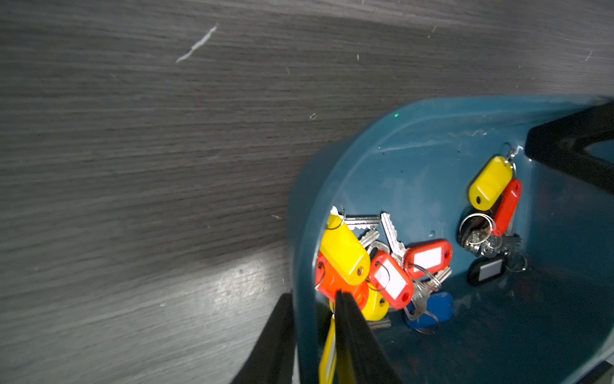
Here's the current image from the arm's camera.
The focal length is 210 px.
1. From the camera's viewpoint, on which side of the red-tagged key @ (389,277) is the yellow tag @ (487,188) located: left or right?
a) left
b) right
b
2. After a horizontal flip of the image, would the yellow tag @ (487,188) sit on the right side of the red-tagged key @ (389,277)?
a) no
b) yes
a
